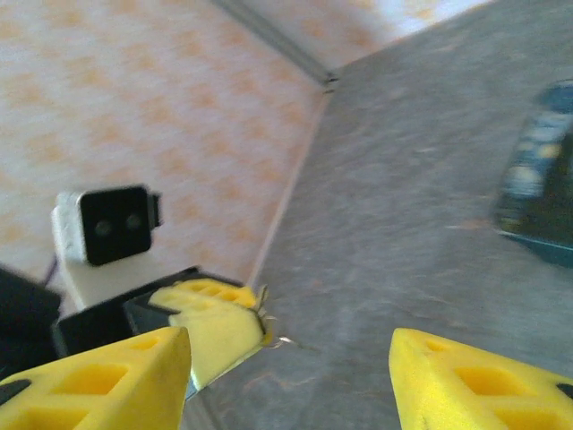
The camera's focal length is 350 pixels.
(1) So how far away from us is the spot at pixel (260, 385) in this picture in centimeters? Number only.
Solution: 53.4
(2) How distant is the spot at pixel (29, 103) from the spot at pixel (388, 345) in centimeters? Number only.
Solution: 63.1
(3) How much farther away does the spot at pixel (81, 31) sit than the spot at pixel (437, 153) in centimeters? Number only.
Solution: 13.7
